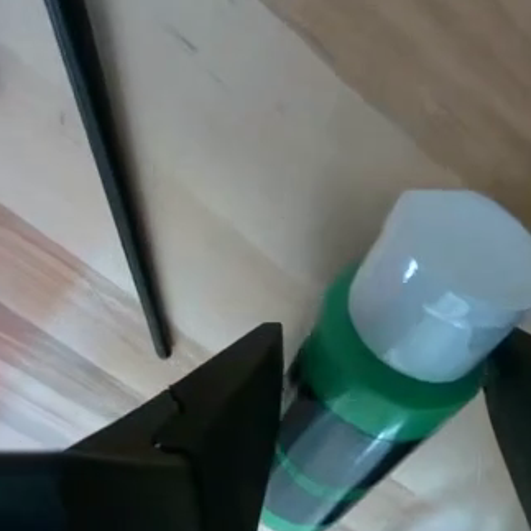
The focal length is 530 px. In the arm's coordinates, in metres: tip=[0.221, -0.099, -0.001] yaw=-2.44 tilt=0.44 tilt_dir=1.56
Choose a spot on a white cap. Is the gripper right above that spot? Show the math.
White cap: at (447, 285)
Going straight down, the gripper lands at: (389, 347)
Error right in the picture ~ 0.010 m
Error up in the picture ~ 0.031 m
Picture right, in the arm's axes = (cos(yaw), sin(yaw)) = (cos(-2.44), sin(-2.44)) = (-0.764, -0.645)
Picture up, in the arm's axes = (-sin(yaw), cos(yaw)) = (0.645, -0.764)
Move = error right * picture right + error up * picture up = 0.010 * (-0.764, -0.645) + 0.031 * (0.645, -0.764) = (0.012, -0.030) m
Goal = tip + move = (0.221, -0.099) + (0.012, -0.030) = (0.233, -0.129) m
Distance to move = sqrt(0.012**2 + (-0.030)**2) = 0.032 m
Lined up (within 0.02 m)? 0.032 >= 0.02, so no
